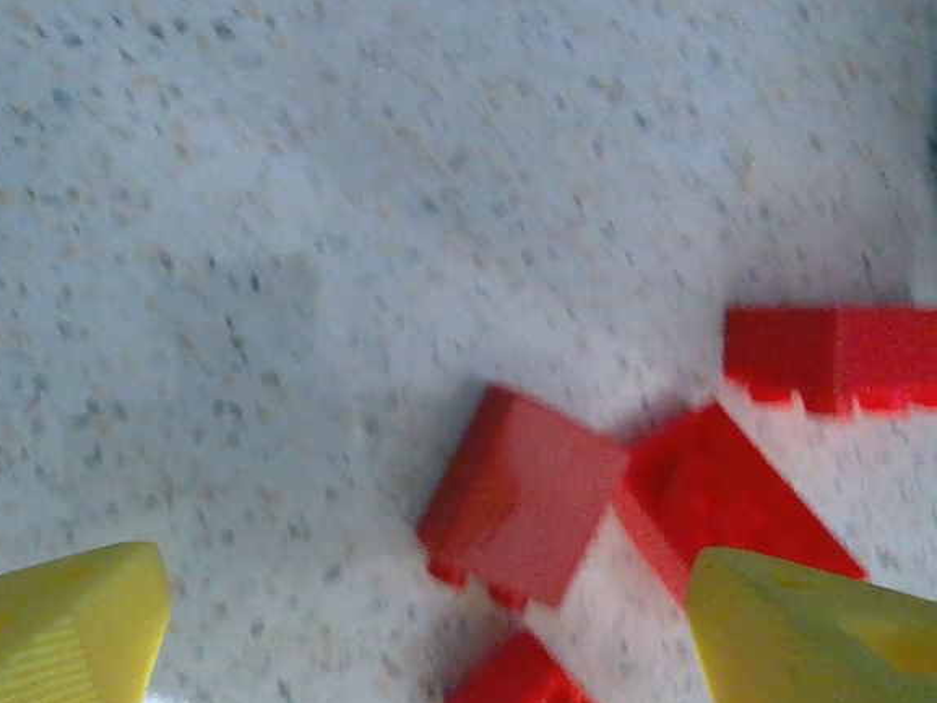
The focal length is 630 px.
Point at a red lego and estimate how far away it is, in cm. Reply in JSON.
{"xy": [520, 502], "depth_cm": 12.8}
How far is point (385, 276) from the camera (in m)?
0.13
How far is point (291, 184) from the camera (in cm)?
12.8
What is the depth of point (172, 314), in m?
0.12
